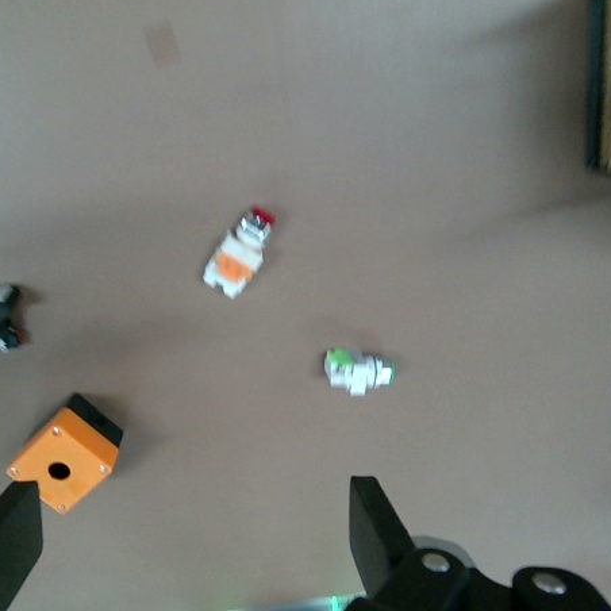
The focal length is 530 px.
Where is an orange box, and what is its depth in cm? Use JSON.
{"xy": [72, 454], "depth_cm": 49.7}
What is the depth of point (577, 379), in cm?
54.2
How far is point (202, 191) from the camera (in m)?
0.479
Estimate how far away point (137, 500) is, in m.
0.594
